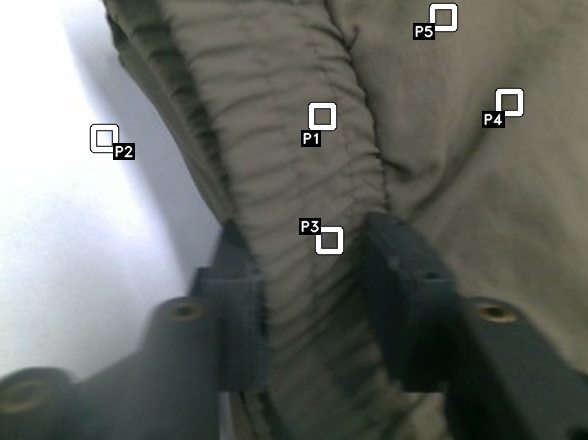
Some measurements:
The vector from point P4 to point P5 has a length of 0.029 m.
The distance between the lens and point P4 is 0.111 m.
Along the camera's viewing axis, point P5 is 0.103 m out.
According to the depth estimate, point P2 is 0.107 m from the camera.
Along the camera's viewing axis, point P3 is 0.091 m out.
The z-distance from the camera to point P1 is 0.090 m.
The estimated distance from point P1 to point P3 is 0.027 m.
